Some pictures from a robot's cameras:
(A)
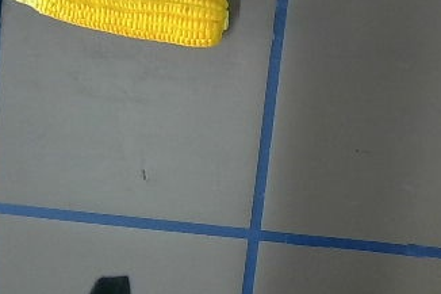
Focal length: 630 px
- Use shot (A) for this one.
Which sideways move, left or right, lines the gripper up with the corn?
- left
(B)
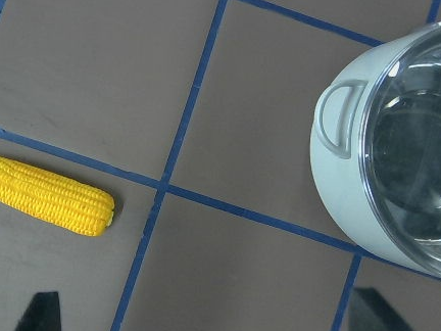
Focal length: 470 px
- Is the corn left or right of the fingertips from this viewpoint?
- left
